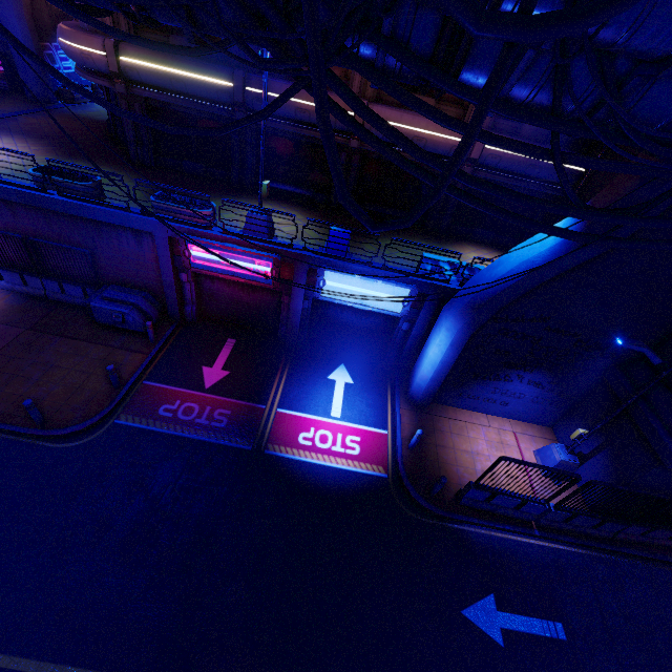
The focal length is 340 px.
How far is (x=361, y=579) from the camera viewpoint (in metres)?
9.29

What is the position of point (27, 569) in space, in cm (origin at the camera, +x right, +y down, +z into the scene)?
(-748, 567, 816)

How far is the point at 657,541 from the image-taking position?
11195 mm

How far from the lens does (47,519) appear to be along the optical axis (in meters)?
8.98

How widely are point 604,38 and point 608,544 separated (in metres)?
13.9

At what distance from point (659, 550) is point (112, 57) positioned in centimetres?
2698

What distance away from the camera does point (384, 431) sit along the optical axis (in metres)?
13.0

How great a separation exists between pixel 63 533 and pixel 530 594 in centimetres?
1305

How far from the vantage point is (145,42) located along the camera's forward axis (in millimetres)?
5148

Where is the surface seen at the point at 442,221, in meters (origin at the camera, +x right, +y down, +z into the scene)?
(5.32, -5.74, 16.78)

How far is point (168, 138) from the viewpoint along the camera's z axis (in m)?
16.3

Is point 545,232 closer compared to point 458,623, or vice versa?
point 545,232

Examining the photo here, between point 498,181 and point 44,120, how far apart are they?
2456 centimetres

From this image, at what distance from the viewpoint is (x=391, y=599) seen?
29.8 feet

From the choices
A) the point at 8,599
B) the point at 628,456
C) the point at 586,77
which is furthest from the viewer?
the point at 628,456

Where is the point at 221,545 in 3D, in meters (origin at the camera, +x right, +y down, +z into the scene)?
(-3.17, 5.77, 9.26)

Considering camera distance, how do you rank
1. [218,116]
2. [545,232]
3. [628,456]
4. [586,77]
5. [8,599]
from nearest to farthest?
[586,77]
[545,232]
[8,599]
[628,456]
[218,116]

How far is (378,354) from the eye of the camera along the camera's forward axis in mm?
16188

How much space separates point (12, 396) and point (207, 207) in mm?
9134

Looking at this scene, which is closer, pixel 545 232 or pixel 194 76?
pixel 545 232

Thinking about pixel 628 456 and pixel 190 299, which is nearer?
pixel 628 456

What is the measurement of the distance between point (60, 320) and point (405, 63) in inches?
617

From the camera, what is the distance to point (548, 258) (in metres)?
9.49
